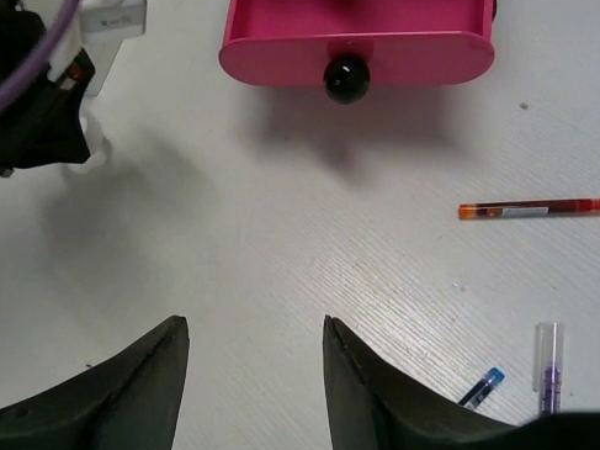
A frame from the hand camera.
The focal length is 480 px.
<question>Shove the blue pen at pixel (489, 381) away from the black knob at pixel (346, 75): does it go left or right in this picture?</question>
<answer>right</answer>
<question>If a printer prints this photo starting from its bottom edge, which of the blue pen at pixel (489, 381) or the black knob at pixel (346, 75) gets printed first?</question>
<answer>the blue pen</answer>
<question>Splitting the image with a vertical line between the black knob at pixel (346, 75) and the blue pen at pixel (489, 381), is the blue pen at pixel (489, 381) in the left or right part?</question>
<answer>right</answer>
